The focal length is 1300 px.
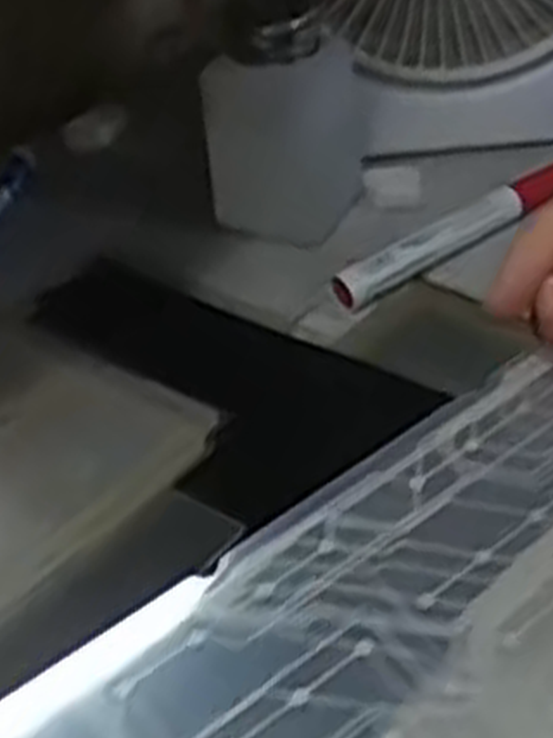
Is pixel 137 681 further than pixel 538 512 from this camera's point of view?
No

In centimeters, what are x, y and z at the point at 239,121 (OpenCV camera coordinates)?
(-1.5, -10.4, 54.7)

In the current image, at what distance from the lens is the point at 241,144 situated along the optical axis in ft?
1.817

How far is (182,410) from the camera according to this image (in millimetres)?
490

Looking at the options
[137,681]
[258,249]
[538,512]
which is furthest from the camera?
[258,249]

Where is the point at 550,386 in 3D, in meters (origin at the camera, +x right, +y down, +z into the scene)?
(0.072, 0.005, 0.335)

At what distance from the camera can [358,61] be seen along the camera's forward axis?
1.941 feet

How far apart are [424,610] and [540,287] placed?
9.4cm

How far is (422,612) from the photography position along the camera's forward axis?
0.967 ft

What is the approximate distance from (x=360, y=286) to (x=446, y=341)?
0.141 ft

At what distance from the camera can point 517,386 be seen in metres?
0.334

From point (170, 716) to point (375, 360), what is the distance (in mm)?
261

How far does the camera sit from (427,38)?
0.616 m

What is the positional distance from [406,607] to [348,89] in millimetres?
345

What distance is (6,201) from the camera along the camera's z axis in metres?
0.611

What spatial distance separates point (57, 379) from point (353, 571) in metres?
0.232

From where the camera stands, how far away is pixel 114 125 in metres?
0.671

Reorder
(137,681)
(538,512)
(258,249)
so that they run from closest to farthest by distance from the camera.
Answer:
(137,681), (538,512), (258,249)

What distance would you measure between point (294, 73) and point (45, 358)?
0.523ft

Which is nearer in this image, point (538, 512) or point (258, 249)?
point (538, 512)

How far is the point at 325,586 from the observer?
29.5 cm

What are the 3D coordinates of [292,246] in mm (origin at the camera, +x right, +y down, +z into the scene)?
(8, -55, 581)
